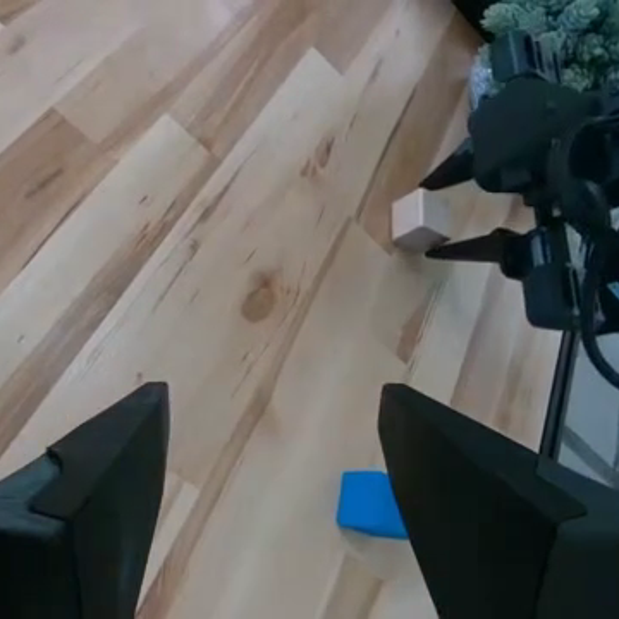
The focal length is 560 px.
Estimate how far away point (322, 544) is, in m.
0.299
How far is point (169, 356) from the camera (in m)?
0.284
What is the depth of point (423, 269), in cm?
40.2
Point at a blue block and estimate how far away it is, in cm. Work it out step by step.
Pixel: (370, 514)
Edge pixels: (372, 471), (372, 535)
Span in the image = 535 - 471 = 64 px
Real span: about 3.3 cm
Depth = focal length * real span / span in the image = 560 * 3.3 / 64 = 28.9 cm
